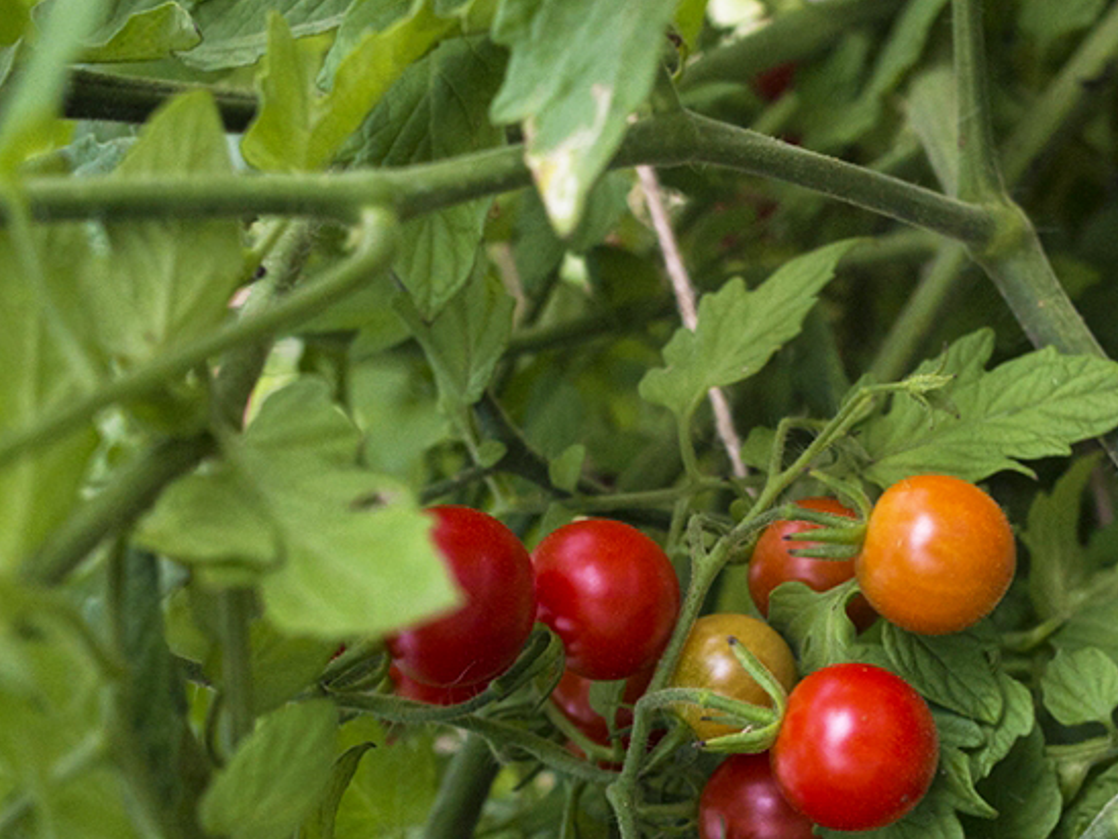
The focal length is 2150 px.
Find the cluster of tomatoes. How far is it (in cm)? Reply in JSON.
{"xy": [735, 658], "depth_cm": 38.5}
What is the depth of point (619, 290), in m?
0.55
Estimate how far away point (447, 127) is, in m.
0.37
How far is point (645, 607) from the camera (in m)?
0.39
